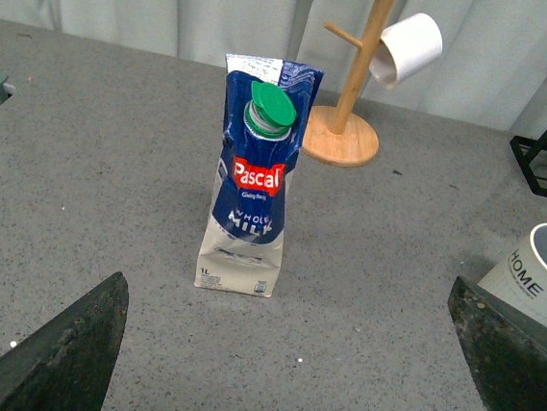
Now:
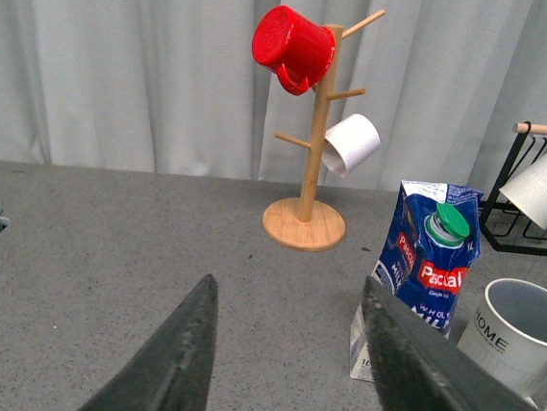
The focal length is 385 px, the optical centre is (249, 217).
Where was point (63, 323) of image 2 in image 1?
[72, 206]
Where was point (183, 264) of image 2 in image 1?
[201, 161]
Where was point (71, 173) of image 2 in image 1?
[84, 45]
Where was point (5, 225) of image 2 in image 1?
[10, 94]
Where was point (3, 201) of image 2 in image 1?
[8, 66]
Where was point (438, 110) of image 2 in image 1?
[514, 23]
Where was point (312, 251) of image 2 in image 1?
[340, 166]
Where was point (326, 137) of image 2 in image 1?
[382, 36]
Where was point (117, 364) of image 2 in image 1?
[127, 254]
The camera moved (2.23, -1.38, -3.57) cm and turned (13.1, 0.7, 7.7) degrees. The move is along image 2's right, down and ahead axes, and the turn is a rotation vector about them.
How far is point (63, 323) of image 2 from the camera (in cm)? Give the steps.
In image 1: (72, 206)
Lens distortion: small
Without the rotation = (72, 206) rotated by (-13.1, -0.7, -7.7) degrees = (68, 320)
Disparity in x = 68 - 63 = 5 px, too small to triangulate
Depth by eye ≈ 42.5 cm
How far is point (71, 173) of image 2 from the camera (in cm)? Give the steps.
In image 1: (84, 45)
Lens distortion: small
Without the rotation = (84, 45) rotated by (-13.1, -0.7, -7.7) degrees = (75, 163)
Disparity in y = 163 - 173 = -10 px
Pixels from centre = 163 - 217 = -54 px
Depth = (focal length · move down - pixels from centre · move ahead) / disparity = (385 · (-1.38) - (-54) · (-3.57)) / (-10) = (-531.3 - 192.78) / (-10) = -724.08 / (-10) = 72.4 cm
